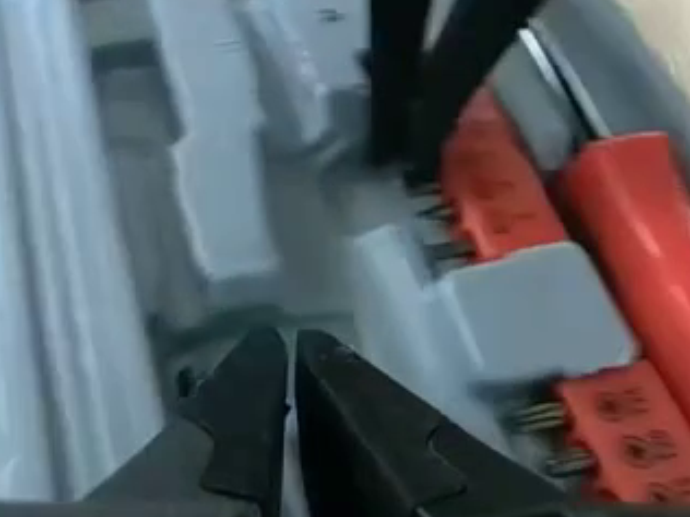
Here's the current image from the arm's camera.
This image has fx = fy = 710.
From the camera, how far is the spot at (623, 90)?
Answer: Around 15.8cm.
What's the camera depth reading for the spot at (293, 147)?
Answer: Around 14.0cm.
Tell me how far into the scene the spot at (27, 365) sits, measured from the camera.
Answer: Around 10.2cm.
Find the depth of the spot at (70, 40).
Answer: Around 12.5cm.
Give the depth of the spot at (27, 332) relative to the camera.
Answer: Around 10.4cm.
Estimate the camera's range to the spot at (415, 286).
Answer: Around 13.0cm.
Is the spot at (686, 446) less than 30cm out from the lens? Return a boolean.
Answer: True
